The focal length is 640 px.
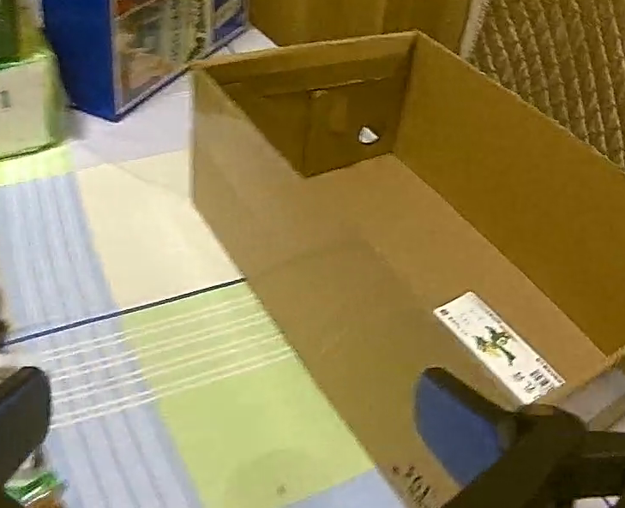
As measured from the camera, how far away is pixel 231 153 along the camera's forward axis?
0.420m

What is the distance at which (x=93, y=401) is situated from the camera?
372 millimetres

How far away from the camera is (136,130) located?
59.3 cm

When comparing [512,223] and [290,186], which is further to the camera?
[512,223]

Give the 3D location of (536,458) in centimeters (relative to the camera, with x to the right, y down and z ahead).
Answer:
(3.3, 2.9, 8.6)

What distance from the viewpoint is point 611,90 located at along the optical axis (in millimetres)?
804

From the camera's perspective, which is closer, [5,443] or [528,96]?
[5,443]

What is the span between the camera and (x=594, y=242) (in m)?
0.437

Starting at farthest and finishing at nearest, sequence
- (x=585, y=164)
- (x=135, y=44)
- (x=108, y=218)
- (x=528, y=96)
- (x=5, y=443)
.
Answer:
(x=528, y=96)
(x=135, y=44)
(x=108, y=218)
(x=585, y=164)
(x=5, y=443)

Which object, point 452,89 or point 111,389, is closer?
point 111,389

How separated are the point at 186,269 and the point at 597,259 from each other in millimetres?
304

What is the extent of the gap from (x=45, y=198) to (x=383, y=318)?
1.077 ft

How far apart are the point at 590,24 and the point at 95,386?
2.604 feet

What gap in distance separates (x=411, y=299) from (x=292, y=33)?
70.0cm

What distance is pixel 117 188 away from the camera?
0.526m

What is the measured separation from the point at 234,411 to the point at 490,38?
792 mm

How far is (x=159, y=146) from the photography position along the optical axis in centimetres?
57.9

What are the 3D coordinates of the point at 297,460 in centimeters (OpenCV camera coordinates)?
(-0.7, 12.1, 36.3)

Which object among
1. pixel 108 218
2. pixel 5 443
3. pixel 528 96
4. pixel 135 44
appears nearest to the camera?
pixel 5 443

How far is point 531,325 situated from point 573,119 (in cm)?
51.5

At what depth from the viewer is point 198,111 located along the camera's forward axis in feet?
1.483

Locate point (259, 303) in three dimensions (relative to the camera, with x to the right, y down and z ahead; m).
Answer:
(-0.037, 0.035, 0.454)

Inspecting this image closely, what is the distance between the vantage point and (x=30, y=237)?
46.5cm
